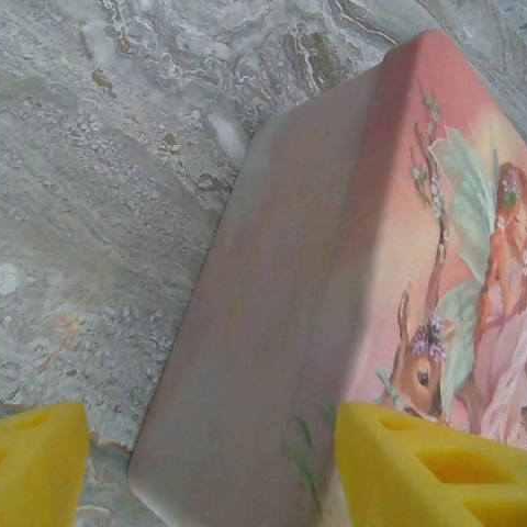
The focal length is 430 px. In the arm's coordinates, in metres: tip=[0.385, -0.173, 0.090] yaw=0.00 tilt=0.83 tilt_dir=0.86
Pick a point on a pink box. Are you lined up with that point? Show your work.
Pink box: at (310, 320)
Going straight down, the gripper lands at: (91, 387)
Offset right in the picture ≈ 0.035 m
Offset up in the picture ≈ 0.023 m
Picture right, in the arm's axes = (cos(yaw), sin(yaw)) = (cos(0.00), sin(0.00)) = (1.000, 0.000)
Picture up, in the arm's axes = (-sin(yaw), cos(yaw)) = (0.000, 1.000)
Move = offset right * picture right + offset up * picture up = 0.035 * (1.000, 0.000) + 0.023 * (0.000, 1.000) = (0.035, 0.023) m
New position = tip + move = (0.385, -0.173) + (0.035, 0.023) = (0.420, -0.150) m
Length of the move = sqrt(0.035^2 + 0.023^2) = 0.042 m
Lined up (within 0.02 m)? 0.042 >= 0.02, so no
